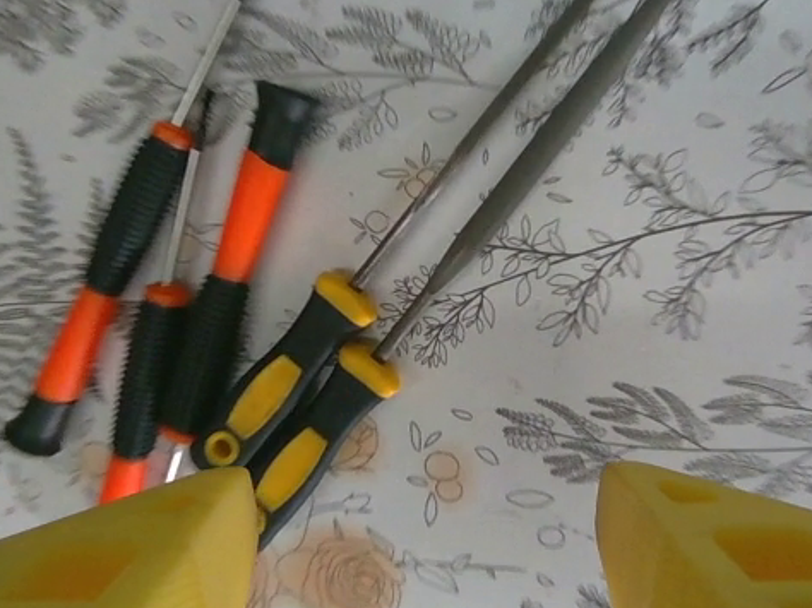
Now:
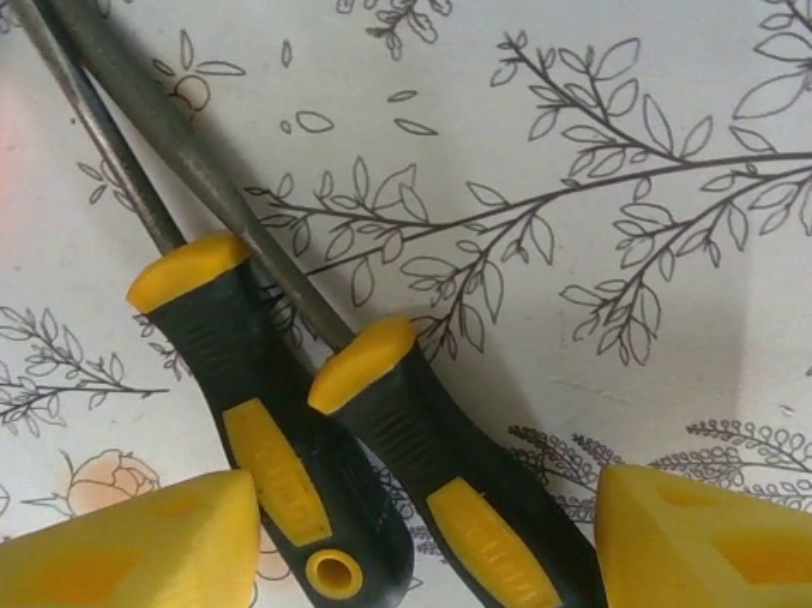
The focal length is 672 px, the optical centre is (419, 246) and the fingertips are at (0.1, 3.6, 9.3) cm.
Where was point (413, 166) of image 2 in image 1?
[557, 220]
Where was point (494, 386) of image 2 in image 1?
[604, 355]
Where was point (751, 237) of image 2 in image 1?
[754, 260]
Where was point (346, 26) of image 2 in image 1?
[521, 142]
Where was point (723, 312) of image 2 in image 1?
[741, 306]
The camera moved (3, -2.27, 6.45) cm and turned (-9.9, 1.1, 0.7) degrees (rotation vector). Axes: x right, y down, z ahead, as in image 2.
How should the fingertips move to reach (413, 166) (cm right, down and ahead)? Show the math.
Match in image 1: (557, 220)
Lens distortion: small
With the camera's turn undone = (557, 220) rotated by (9.9, -1.1, -0.7) degrees = (545, 100)
Disparity in x = 545 − 413 = 132 px
Pixels from centre = 545 − 419 = 126 px
Depth = (focal length × move right − pixels from centre × move ahead) / disparity = (672 × 3 − 126 × 6.45) / 132 = (2016 − 812.7) / 132 = 1203.3 / 132 = 9.1 cm
Right of the camera = (x − centre x) × depth / focal length = (413 − 419) × 9.1 / 672 = -0.1 cm
Down from the camera = (y − centre y) × depth / focal length = (166 − 246) × 9.1 / 672 = -1.1 cm
Offset = (right, down, depth) − fingertips = (-0.1, -1.1, 9.1) − (0.1, 3.6, 9.3) = (-0.2, -4.7, -0.2) cm
Would closing now pinch that exact spot? no
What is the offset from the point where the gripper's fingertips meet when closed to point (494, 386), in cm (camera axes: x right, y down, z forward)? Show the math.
Match in image 1: (604, 355)
Lens distortion: small
With the camera's turn undone = (604, 355) rotated by (9.9, -1.1, -0.7) degrees = (589, 236)
Disparity in y = 236 − 386 = -150 px
Pixels from centre = 236 − 246 = -10 px
Depth = (focal length × move down − pixels from centre × move ahead) / disparity = (672 × (-2.27) − (-10) × 6.45) / (-150) = (-1525.44 − (-64.5)) / (-150) = -1460.94 / (-150) = 9.7 cm
Right of the camera = (x − centre x) × depth / focal length = (494 − 419) × 9.7 / 672 = 1.1 cm
Down from the camera = (y − centre y) × depth / focal length = (386 − 246) × 9.7 / 672 = 2.0 cm
Offset = (right, down, depth) − fingertips = (1.1, 2.0, 9.7) − (0.1, 3.6, 9.3) = (1.0, -1.6, 0.4) cm
Would closing now pinch that exact spot? maybe
